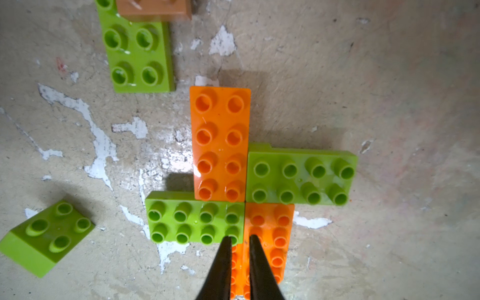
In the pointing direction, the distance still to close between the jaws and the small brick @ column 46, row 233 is 0.012m.
